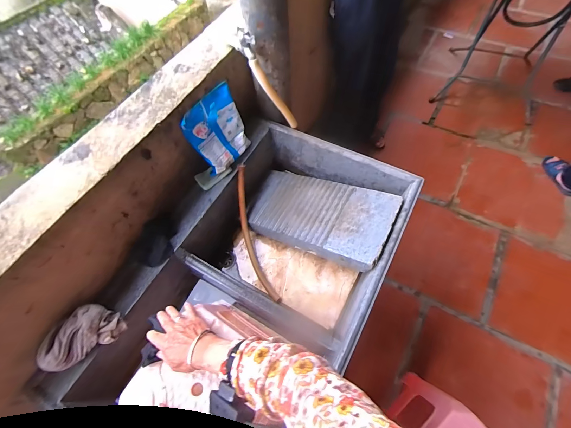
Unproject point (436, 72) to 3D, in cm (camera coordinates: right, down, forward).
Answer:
(127.9, -120.1, 233.6)

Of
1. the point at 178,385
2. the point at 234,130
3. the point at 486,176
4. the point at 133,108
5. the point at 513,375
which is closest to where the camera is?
the point at 178,385

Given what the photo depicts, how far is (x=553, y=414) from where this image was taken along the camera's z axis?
134.1 centimetres

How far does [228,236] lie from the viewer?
88.7 cm

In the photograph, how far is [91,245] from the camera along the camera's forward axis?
0.594 meters

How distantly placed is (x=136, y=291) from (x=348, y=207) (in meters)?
0.592

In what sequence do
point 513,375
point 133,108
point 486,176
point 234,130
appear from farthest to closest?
point 486,176, point 513,375, point 234,130, point 133,108

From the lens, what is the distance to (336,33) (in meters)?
1.144

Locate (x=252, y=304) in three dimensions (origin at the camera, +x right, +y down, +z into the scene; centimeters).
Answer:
(-8.2, 22.5, 68.8)

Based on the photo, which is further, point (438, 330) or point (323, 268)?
point (438, 330)

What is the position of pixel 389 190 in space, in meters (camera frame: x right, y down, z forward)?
(0.314, -0.070, 0.835)

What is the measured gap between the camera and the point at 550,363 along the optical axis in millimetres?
1392

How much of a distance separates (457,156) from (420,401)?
1378mm

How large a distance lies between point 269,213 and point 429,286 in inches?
44.75

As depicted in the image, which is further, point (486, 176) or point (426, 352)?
point (486, 176)

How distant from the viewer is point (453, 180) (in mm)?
1728

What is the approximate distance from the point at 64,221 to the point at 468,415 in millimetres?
1176

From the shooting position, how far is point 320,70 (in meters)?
1.264

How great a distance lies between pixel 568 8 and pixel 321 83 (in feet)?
6.078

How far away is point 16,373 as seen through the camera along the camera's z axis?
1.935ft

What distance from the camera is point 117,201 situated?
0.606 meters

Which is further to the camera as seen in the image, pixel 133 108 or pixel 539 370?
pixel 539 370

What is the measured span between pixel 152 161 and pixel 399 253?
4.570 ft
